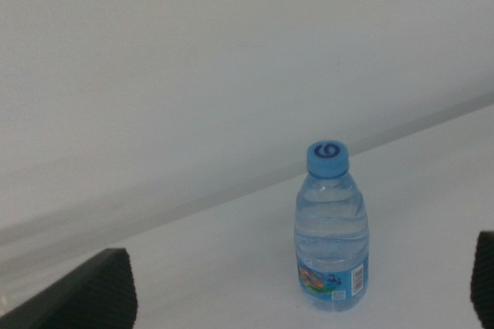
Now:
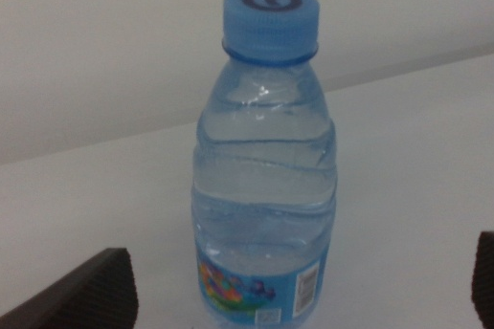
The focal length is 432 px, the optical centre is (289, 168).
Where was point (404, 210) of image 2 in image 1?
[423, 231]
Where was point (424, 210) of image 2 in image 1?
[436, 230]
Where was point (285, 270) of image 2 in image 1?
[345, 268]
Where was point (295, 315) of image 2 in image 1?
[353, 294]
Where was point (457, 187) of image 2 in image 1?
[460, 213]
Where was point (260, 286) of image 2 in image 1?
[333, 277]
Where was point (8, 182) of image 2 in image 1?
[178, 230]
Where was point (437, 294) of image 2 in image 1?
[441, 282]
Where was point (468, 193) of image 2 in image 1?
[467, 216]
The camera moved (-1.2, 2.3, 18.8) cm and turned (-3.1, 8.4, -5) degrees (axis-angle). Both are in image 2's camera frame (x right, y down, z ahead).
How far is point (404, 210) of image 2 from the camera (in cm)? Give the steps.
Same point in image 1: (423, 231)
Lens distortion: small
Corrected for the turn = (423, 231) rotated by (3.1, -8.4, 5) degrees = (351, 214)
Disparity in x = 351 − 404 = -53 px
Pixels from centre = 351 − 289 = 62 px
Depth = (focal length × move right − pixels from centre × move ahead) / disparity = (432 × (-1.2) − 62 × 18.8) / (-53) = (-518.4 − 1165.6) / (-53) = -1684 / (-53) = 31.8 cm
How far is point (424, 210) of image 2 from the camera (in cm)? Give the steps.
Same point in image 1: (436, 230)
Lens distortion: small
Corrected for the turn = (436, 230) rotated by (3.1, -8.4, 5) degrees = (363, 214)
Disparity in x = 363 − 424 = -61 px
Pixels from centre = 363 − 289 = 74 px
Depth = (focal length × move right − pixels from centre × move ahead) / disparity = (432 × (-1.2) − 74 × 18.8) / (-61) = (-518.4 − 1391.2) / (-61) = -1909.6 / (-61) = 31.3 cm
